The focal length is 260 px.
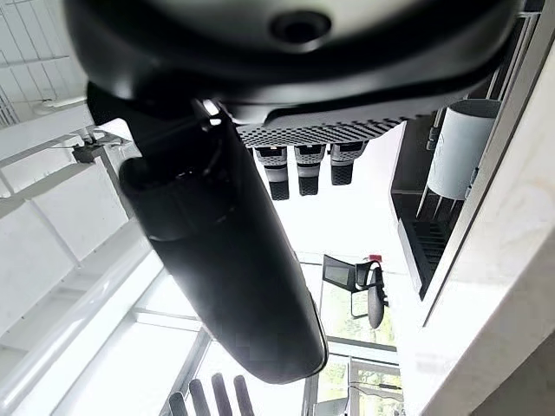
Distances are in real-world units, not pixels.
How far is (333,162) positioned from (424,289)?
326 mm

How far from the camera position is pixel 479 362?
0.865 ft

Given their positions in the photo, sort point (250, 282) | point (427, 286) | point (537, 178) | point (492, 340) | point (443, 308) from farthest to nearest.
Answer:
point (427, 286) > point (443, 308) > point (492, 340) > point (537, 178) > point (250, 282)

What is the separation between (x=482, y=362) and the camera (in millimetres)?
262

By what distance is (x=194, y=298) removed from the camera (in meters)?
0.070

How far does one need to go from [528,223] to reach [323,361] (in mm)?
203

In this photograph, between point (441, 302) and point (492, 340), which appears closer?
point (492, 340)

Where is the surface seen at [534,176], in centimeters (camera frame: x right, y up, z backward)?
(18.5, 2.8, -18.7)

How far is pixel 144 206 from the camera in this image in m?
0.058

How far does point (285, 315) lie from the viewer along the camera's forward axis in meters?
0.076

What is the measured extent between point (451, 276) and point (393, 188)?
368 millimetres

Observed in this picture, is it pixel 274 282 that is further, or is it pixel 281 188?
pixel 281 188

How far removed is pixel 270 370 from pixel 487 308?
0.801 feet

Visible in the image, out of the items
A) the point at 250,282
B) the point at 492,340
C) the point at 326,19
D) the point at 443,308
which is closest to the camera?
the point at 326,19

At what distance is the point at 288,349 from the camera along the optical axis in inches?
3.24

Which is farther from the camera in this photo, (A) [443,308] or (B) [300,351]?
(A) [443,308]

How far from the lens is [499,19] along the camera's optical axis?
0.143 feet

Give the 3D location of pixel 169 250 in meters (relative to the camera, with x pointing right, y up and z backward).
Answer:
(-0.026, -0.008, -0.063)

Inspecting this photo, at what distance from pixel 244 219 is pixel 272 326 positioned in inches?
1.36

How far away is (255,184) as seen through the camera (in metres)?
0.065

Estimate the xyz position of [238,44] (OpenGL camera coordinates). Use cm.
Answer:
(-0.7, 3.0, -4.6)

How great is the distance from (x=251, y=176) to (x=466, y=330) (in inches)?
12.09

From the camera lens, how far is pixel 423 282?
41.4 cm
